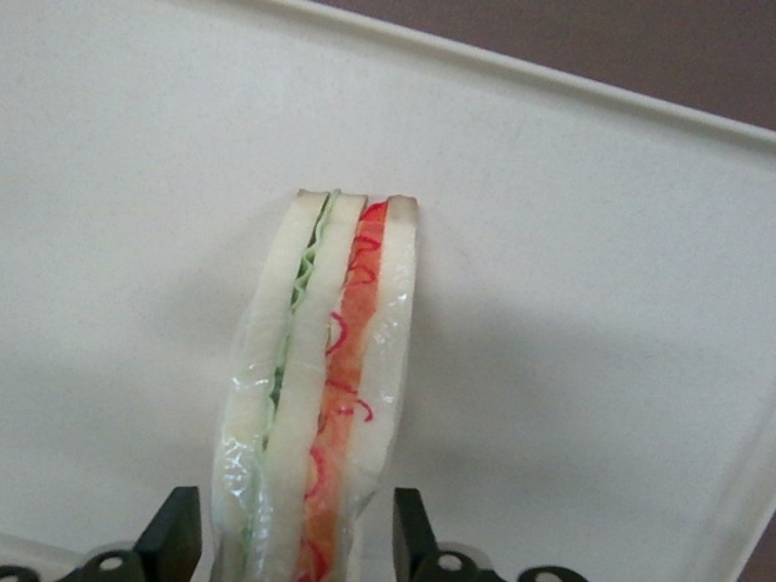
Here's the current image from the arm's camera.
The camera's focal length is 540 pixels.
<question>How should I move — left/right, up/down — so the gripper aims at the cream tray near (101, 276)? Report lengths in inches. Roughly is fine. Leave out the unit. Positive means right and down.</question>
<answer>(-3, -3)</answer>
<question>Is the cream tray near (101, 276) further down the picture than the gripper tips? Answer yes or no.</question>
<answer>no</answer>
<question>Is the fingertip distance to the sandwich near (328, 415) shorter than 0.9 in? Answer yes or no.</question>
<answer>no</answer>
